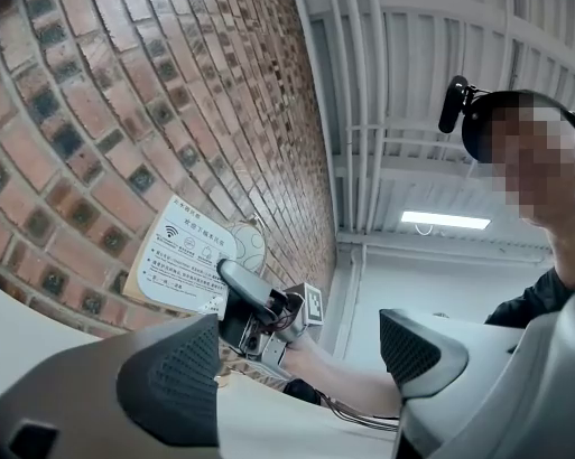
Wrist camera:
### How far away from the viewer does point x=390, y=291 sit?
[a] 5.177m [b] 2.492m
b

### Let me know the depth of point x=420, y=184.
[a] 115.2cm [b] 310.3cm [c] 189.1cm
c

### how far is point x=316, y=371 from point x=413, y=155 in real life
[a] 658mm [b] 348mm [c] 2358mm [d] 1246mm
c

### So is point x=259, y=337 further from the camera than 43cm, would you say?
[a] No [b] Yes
a

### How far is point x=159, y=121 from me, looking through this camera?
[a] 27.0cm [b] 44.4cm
a

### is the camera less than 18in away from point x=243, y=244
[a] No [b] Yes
b

